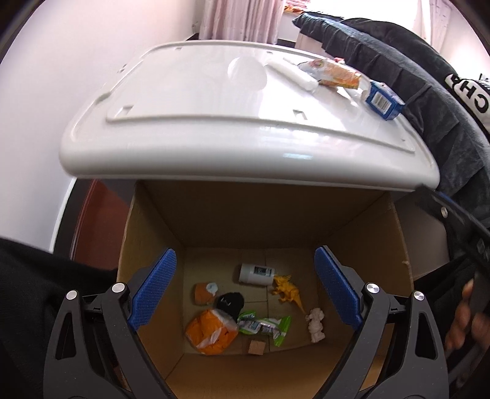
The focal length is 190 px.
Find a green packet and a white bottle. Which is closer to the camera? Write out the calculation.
Green packet: pixel (266, 327), depth ≈ 33.2 cm
White bottle: pixel (255, 273), depth ≈ 39.7 cm
Depths: 33.2 < 39.7
Closer: green packet
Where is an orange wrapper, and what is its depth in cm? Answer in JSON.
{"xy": [211, 333], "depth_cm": 30.2}
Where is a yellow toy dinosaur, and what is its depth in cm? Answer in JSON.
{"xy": [286, 290], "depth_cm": 39.7}
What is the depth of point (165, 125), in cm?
17.7
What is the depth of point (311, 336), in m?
0.352
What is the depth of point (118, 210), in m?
0.503
